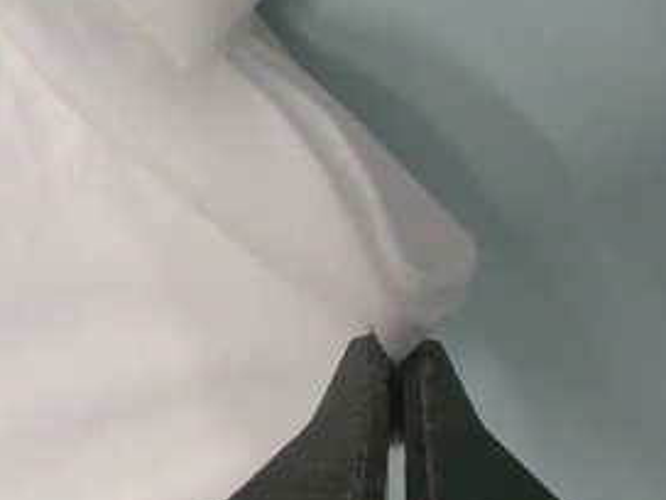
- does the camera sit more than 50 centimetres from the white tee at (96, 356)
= nope
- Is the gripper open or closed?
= The gripper is closed, with its fingertips pinched together on the fabric.
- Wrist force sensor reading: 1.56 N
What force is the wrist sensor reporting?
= The wrist force sensor reports 1.56 N.
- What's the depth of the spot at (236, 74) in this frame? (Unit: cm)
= 19
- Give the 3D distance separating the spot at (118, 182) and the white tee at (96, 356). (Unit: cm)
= 5
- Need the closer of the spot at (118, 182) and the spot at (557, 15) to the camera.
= spot at (557, 15)
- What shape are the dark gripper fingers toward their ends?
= Tapered, narrowing toward the tips
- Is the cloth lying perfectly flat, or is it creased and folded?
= Creased and folded
